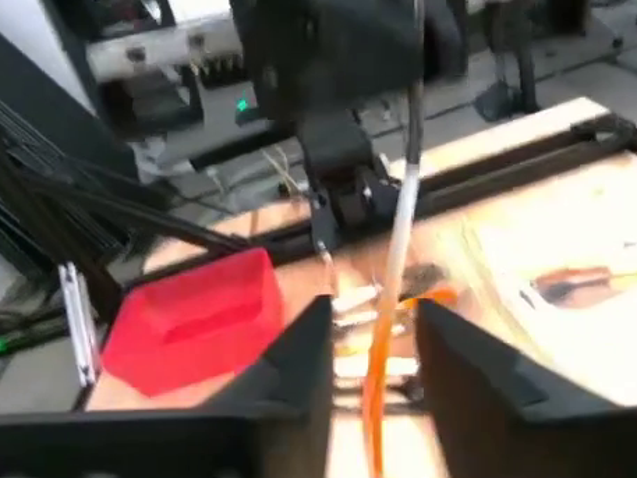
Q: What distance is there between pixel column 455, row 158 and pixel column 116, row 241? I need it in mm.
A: It's about 2480 millimetres.
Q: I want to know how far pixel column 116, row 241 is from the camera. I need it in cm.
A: Around 272.6 centimetres.
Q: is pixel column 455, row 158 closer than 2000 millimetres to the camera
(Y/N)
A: Y
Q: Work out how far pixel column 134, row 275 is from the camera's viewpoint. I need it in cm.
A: 68.9 centimetres or so.
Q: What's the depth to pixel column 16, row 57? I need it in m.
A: I'd say 2.667 metres.
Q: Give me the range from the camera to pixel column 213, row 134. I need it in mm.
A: Somewhere near 993 millimetres.
